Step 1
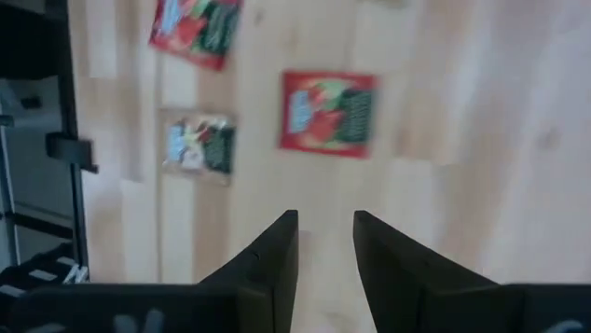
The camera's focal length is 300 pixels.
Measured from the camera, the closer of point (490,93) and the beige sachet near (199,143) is point (490,93).
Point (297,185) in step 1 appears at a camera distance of 26.5 centimetres.
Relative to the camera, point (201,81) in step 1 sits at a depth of 26.9 centimetres.
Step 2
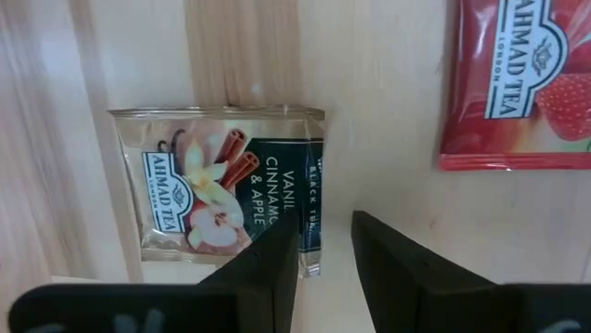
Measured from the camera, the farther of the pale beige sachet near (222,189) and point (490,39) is the pale beige sachet near (222,189).
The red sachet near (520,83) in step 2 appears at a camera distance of 8.4 centimetres.
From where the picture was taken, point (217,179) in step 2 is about 11.0 centimetres away.
